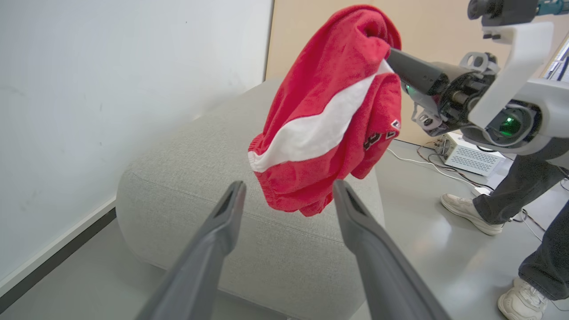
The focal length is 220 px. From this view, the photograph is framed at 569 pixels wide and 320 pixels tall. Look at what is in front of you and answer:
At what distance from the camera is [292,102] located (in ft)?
0.638

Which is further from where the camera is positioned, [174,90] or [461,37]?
[461,37]

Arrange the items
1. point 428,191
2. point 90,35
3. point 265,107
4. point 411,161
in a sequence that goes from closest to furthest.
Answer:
point 90,35, point 265,107, point 428,191, point 411,161

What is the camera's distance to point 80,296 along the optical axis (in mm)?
496

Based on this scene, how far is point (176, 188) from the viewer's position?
401 millimetres

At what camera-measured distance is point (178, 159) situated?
0.440 m

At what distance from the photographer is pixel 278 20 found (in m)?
1.432

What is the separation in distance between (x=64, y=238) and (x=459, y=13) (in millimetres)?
2064

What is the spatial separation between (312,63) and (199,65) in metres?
0.878

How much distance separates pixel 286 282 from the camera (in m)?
0.394

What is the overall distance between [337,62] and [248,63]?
4.414 ft

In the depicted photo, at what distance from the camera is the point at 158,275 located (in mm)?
570

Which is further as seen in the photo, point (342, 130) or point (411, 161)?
point (411, 161)

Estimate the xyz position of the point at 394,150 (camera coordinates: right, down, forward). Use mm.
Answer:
(822, -149, 1619)

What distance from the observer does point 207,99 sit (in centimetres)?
102.6

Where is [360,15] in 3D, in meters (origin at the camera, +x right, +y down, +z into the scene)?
(0.060, -0.123, 0.169)

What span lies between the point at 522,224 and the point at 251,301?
141.7 centimetres

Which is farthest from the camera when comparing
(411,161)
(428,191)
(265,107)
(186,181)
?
(411,161)

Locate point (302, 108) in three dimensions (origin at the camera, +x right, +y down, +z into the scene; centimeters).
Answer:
(1.4, -5.2, 18.2)

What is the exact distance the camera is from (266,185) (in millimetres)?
223

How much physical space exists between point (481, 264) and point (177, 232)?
1.069m

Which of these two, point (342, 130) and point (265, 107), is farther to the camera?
point (265, 107)

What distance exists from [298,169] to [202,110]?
959 mm
